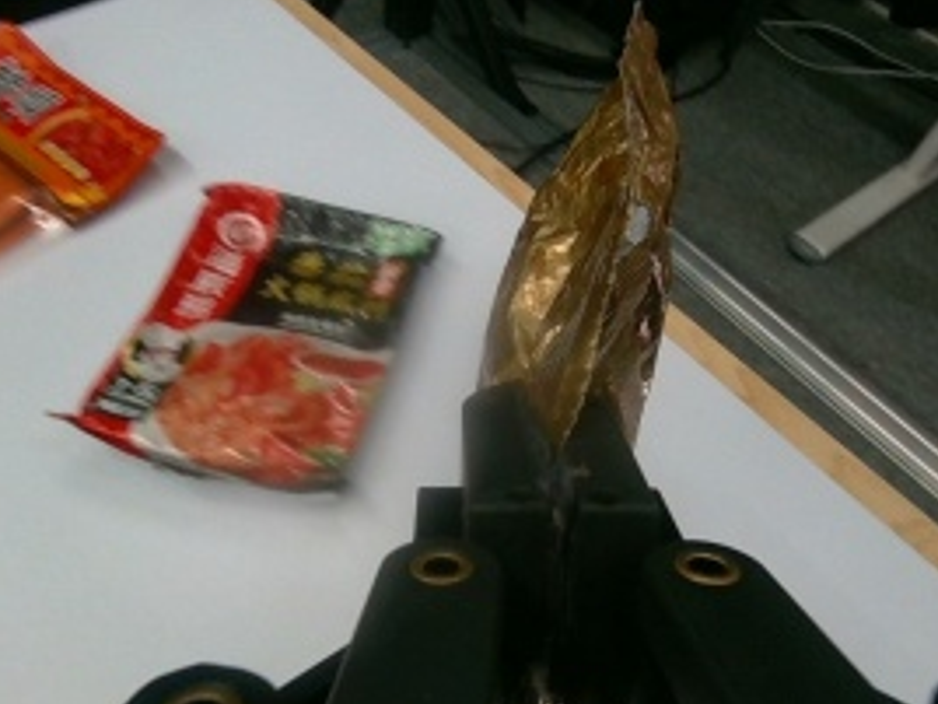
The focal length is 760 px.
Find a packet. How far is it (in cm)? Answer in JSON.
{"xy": [239, 380], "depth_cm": 39.5}
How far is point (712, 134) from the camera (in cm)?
160.2
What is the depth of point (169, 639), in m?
0.359
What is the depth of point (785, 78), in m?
1.719
